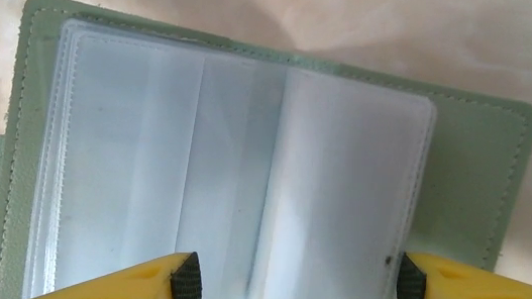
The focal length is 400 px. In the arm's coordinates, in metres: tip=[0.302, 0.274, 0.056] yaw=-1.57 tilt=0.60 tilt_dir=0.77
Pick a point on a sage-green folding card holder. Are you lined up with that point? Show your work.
Sage-green folding card holder: pixel (73, 41)
Where the gripper would land if lowered straight down: (320, 254)
Error right in the picture ≈ -0.062 m
Error up in the picture ≈ 0.057 m
Picture right, in the arm's axes = (cos(yaw), sin(yaw)) = (cos(-1.57), sin(-1.57)) = (0.001, -1.000)
Picture up, in the arm's axes = (-sin(yaw), cos(yaw)) = (1.000, 0.001)
Move = error right × picture right + error up × picture up = -0.062 × (0.001, -1.000) + 0.057 × (1.000, 0.001) = (0.057, 0.062) m
Target = tip + move = (0.302, 0.274) + (0.057, 0.062) = (0.359, 0.336) m
Distance to move = √(0.057² + 0.062²) = 0.084 m
Lined up (within 0.02 m)? 0.084 ≥ 0.02, so no
